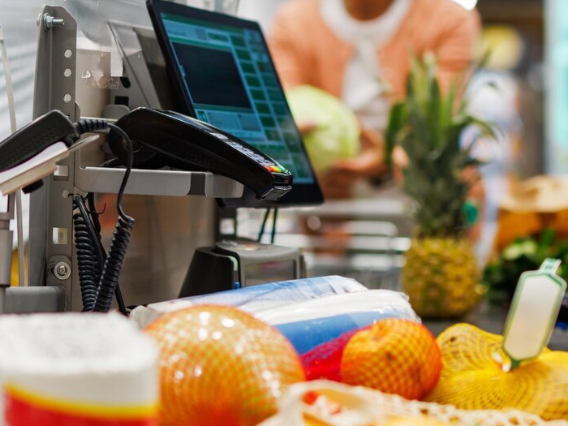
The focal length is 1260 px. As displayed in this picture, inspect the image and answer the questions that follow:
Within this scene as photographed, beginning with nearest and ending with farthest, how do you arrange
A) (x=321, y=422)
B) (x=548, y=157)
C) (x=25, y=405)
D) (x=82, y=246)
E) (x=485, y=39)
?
(x=25, y=405) → (x=321, y=422) → (x=82, y=246) → (x=548, y=157) → (x=485, y=39)

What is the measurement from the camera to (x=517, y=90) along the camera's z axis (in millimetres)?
15802

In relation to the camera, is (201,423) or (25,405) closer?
(25,405)

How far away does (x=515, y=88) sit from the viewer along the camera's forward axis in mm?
15294

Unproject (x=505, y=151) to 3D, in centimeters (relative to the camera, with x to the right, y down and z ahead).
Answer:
(244, -68, 1367)

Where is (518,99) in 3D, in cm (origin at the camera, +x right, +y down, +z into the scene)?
(302, -146, 1597)

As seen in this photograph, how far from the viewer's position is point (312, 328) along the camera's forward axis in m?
1.48

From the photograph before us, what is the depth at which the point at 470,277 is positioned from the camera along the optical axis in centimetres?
271

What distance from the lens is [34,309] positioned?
5.18 ft

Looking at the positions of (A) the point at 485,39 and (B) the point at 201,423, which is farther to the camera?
(A) the point at 485,39

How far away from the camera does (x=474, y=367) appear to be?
1.43 meters

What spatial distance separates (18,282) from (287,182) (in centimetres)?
41

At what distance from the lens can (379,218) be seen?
11.4 ft

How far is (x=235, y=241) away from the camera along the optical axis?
2.05 metres

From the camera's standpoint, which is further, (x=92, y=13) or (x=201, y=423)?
(x=92, y=13)

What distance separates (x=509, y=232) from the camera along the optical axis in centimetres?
311

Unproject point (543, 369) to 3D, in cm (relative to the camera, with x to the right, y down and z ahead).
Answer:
(28, 17, 134)

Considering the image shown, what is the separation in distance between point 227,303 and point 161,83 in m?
0.51

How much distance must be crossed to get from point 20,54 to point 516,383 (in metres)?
1.01

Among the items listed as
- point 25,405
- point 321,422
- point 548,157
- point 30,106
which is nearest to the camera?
point 25,405

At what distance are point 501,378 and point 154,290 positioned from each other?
2.33 ft

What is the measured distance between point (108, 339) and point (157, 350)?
14cm

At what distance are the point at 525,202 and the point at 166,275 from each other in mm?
1455
